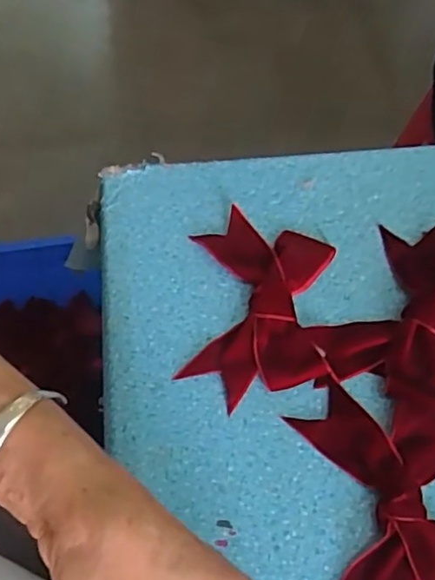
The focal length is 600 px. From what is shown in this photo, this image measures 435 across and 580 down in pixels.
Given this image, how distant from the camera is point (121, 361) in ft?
1.24

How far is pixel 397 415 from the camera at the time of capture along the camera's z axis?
0.36m

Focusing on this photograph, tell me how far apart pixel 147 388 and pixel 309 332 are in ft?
0.36

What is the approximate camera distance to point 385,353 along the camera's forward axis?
1.259 ft

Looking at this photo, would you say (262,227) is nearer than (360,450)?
No

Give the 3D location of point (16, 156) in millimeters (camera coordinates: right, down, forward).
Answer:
(-507, -332, 1518)

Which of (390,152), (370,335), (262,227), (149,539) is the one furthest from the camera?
(390,152)

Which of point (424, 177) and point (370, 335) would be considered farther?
point (424, 177)

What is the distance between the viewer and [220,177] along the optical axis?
468mm

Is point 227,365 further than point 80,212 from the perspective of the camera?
No

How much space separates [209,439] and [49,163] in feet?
4.27

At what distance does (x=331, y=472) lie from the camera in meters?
0.35

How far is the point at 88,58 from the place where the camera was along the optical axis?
5.713 ft

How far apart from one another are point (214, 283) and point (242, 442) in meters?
0.12

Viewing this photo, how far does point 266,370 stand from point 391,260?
0.12m

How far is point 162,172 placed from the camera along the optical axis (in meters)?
0.47

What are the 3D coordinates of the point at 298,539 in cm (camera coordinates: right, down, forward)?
(4.5, 13.9, 32.5)

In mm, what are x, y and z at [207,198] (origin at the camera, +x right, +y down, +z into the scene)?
(-9, -66, 457)

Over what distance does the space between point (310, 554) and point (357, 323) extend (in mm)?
152

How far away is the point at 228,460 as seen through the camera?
348 millimetres

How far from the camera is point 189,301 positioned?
1.336ft

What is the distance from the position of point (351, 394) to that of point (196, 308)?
0.372ft

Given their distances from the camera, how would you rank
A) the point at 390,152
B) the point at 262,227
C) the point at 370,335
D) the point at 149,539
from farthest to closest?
1. the point at 390,152
2. the point at 262,227
3. the point at 370,335
4. the point at 149,539
